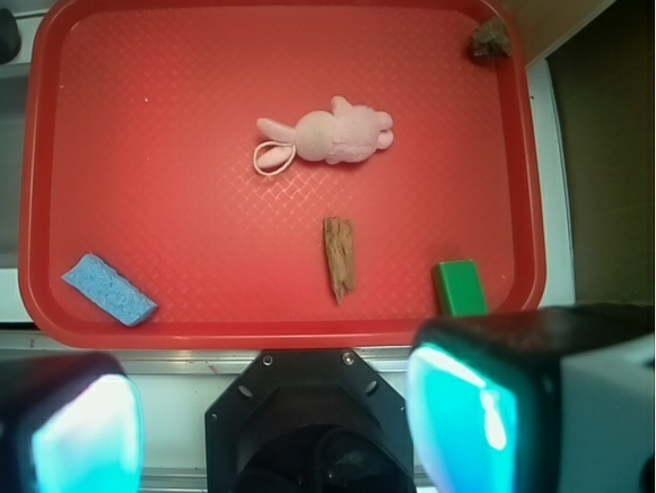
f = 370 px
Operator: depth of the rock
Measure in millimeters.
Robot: 289 millimeters
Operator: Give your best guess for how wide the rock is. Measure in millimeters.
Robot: 30 millimeters
